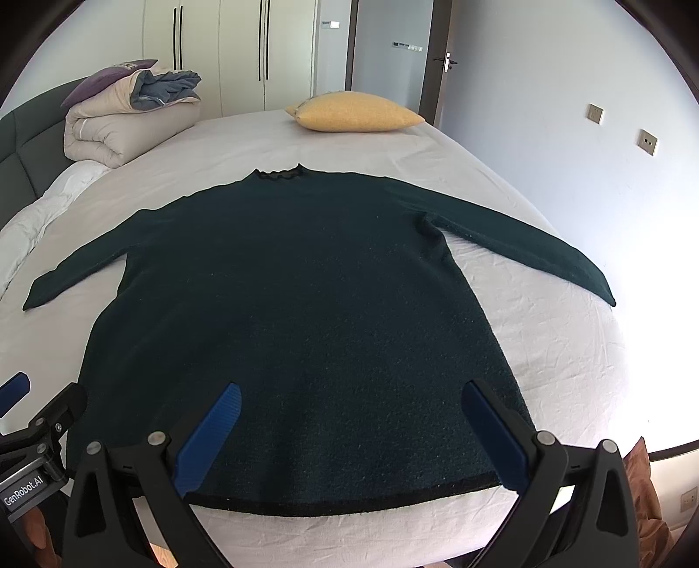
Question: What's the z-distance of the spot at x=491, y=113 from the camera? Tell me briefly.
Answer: It's roughly 152.0 cm from the lens.

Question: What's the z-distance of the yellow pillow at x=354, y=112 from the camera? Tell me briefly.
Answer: It's roughly 71.2 cm from the lens.

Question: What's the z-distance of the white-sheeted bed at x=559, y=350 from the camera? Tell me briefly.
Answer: It's roughly 19.9 cm from the lens.

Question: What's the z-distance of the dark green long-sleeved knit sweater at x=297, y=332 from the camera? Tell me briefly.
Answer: It's roughly 18.0 cm from the lens.

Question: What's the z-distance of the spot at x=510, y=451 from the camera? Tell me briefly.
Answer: It's roughly 6.4 cm from the lens.

